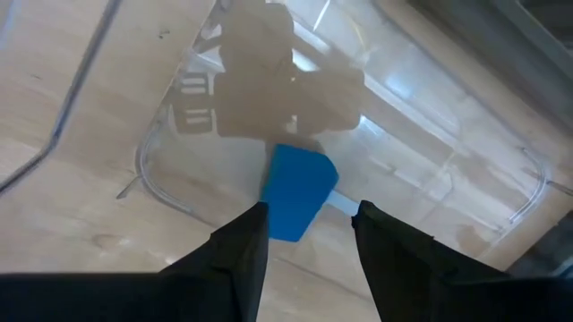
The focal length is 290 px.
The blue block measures three centimetres across.
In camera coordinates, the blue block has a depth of fifteen centimetres.
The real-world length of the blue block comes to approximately five centimetres.
